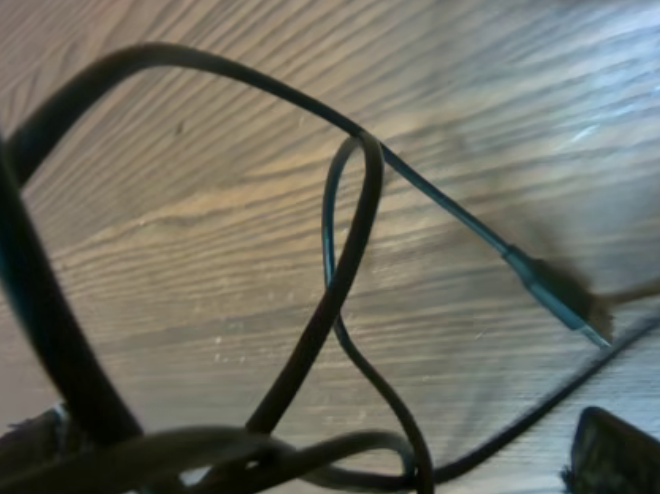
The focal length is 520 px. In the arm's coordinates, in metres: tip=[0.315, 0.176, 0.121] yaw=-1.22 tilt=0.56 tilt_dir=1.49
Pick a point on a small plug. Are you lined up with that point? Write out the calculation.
Small plug: at (553, 285)
Going straight down, the gripper lands at: (505, 272)
Gap right in the picture ≈ 0.020 m
Gap up in the picture ≈ -0.001 m
Picture right, in the arm's axes = (cos(yaw), sin(yaw)) = (cos(-1.22), sin(-1.22)) = (0.344, -0.939)
Picture up, in the arm's axes = (-sin(yaw), cos(yaw)) = (0.939, 0.344)
Move = gap right × picture right + gap up × picture up = 0.020 × (0.344, -0.939) + (-0.001) × (0.939, 0.344) = (0.006, -0.019) m
Target = tip + move = (0.315, 0.176) + (0.006, -0.019) = (0.321, 0.157) m
Length of the move = √(0.006² + (-0.019)²) = 0.01992 m
Lined up (within 0.02 m)? 0.01992 < 0.02, so yes
